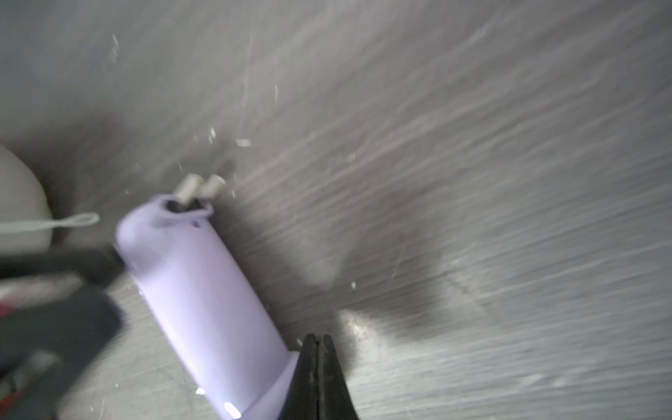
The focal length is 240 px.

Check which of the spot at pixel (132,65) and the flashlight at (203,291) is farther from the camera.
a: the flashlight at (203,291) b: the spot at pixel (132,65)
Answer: b
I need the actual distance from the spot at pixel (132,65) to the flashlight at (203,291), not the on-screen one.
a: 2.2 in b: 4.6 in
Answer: b
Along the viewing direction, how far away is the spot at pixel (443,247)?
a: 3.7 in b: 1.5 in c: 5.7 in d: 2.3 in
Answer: a
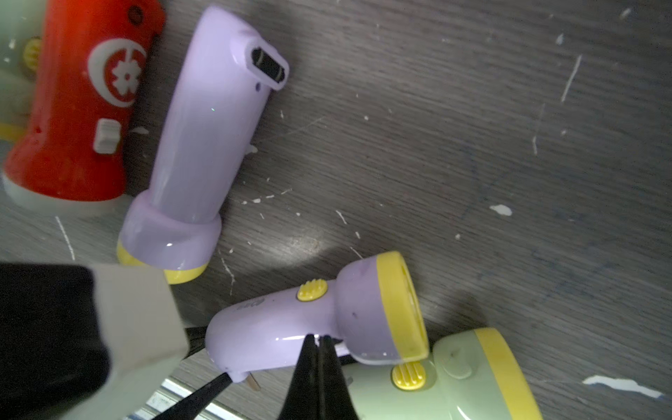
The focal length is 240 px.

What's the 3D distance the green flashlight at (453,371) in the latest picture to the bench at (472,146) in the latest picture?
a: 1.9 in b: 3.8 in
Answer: b
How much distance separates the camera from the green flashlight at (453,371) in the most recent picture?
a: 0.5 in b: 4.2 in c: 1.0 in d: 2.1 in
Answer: b
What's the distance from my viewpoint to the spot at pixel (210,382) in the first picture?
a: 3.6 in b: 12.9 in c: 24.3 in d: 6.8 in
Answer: a
